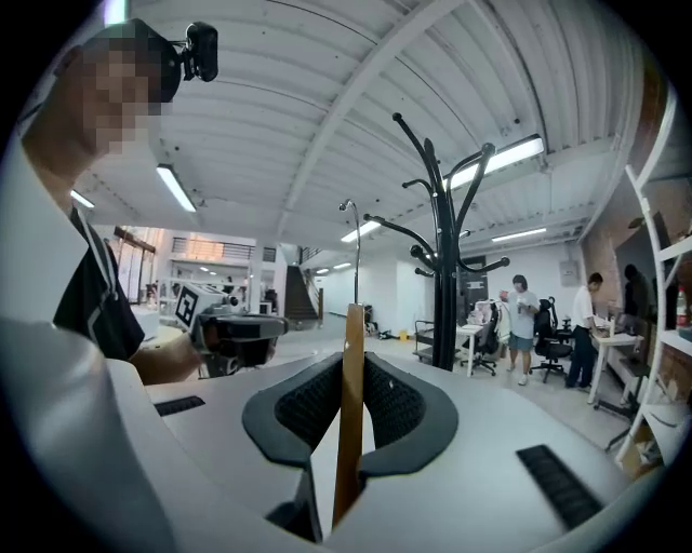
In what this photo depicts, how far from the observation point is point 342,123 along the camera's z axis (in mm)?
1232

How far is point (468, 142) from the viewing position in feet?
4.019

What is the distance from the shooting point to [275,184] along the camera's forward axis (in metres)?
2.159

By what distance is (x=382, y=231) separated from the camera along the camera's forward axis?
133.58 inches

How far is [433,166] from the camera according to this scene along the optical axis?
1.121 ft

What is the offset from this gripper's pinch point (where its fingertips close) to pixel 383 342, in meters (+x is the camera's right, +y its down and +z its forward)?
(0.848, 1.821, 4.092)

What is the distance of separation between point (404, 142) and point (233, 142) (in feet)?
6.217

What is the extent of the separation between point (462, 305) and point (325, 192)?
3119 mm

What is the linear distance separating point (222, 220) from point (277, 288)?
2.866 m

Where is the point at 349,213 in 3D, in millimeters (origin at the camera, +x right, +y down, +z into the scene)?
(-47, -1180, 3064)

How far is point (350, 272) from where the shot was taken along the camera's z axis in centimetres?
543.1

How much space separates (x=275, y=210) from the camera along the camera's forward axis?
2761 millimetres

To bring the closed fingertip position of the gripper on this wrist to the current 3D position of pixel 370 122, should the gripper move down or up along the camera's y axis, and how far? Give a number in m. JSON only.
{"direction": "up", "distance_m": 1.489}

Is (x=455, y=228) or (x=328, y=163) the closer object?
(x=455, y=228)

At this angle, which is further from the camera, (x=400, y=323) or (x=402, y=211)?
(x=400, y=323)

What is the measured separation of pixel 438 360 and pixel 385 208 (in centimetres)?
290.6

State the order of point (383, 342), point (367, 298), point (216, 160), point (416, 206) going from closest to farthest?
point (216, 160), point (416, 206), point (383, 342), point (367, 298)

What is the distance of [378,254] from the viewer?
16.015ft

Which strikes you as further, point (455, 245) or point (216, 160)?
point (216, 160)

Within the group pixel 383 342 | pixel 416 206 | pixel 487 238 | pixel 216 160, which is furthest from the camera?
pixel 383 342

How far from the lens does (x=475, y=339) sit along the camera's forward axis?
6.811ft

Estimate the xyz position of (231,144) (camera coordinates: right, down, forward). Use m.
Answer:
(-1.367, -1.478, 1.311)

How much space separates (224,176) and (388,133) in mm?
2285

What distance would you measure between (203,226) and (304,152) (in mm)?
3331

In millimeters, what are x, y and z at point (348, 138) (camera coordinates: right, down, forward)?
(-37, -1410, 1418)

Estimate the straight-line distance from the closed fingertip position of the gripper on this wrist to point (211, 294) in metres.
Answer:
0.241

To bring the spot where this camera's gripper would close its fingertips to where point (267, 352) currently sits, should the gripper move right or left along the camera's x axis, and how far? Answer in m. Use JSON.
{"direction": "left", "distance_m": 0.128}
